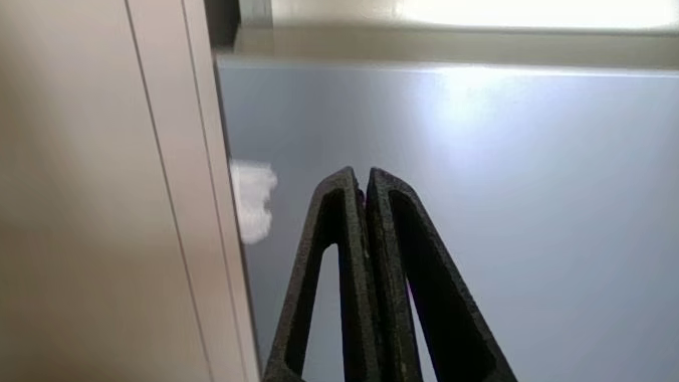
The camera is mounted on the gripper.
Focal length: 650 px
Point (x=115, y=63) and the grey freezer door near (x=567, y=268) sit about eighteen inches from each other.
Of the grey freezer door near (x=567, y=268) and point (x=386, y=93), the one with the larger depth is the grey freezer door near (x=567, y=268).
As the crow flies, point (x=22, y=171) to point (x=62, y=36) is eight inches.
